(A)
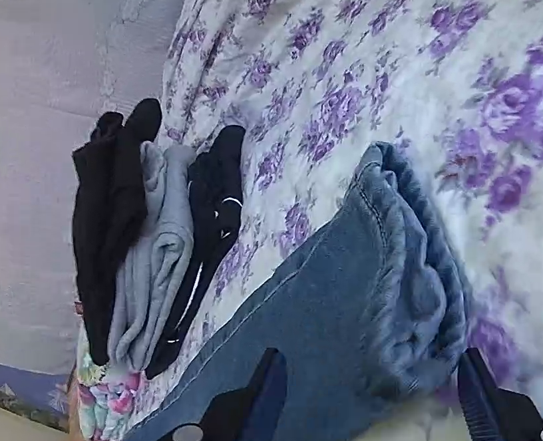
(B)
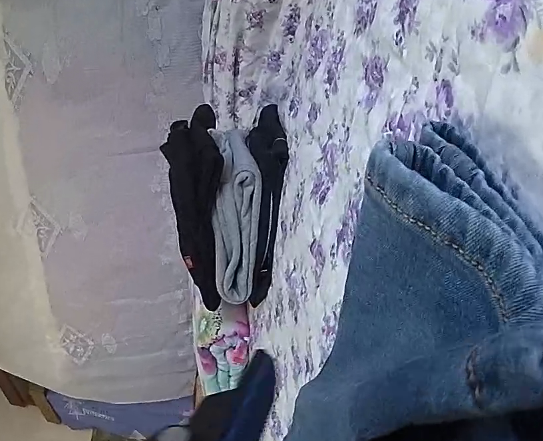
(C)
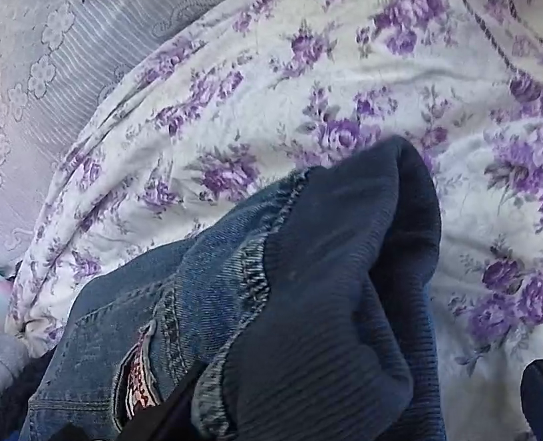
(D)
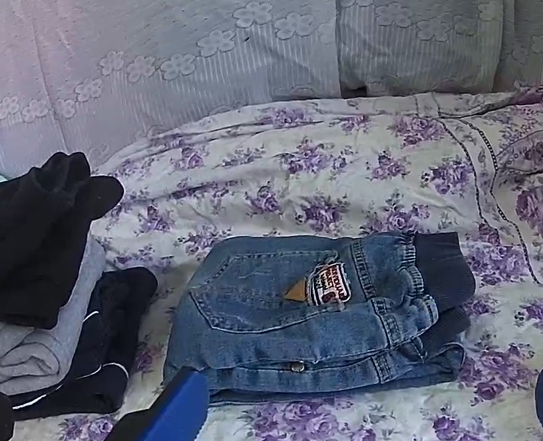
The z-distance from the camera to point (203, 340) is 11.0 inches.
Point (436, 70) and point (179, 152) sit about 15.3 inches from each other.
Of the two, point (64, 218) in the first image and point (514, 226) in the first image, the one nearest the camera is point (514, 226) in the first image.
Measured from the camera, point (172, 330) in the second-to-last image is 5.2 inches away.
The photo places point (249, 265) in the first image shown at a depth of 12.4 inches.
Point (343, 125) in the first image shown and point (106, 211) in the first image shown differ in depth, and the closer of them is point (343, 125) in the first image shown.
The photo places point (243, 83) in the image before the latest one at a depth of 10.8 inches.
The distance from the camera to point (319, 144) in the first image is 11.2 inches.
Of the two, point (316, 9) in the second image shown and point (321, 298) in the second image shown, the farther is point (316, 9) in the second image shown.
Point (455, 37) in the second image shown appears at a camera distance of 6.1 inches.
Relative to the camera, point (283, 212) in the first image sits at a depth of 11.7 inches.
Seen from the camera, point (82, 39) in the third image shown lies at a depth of 14.5 inches.
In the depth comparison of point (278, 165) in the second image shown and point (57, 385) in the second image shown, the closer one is point (278, 165) in the second image shown.
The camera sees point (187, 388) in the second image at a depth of 57.6 inches.
